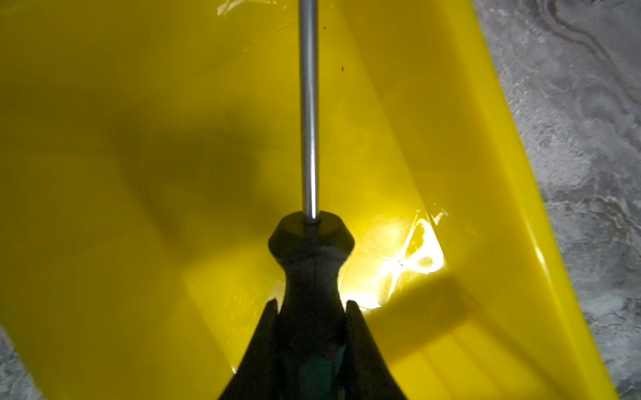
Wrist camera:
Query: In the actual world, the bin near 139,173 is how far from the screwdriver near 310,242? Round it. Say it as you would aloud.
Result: Twelve centimetres
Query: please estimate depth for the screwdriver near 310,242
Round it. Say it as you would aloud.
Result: Seven centimetres
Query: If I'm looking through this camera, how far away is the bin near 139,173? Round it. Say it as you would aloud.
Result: Thirteen centimetres
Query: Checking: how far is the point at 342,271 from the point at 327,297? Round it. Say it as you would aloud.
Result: Eight centimetres
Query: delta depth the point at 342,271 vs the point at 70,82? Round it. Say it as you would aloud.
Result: Five centimetres
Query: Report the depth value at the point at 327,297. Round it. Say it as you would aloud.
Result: Seven centimetres
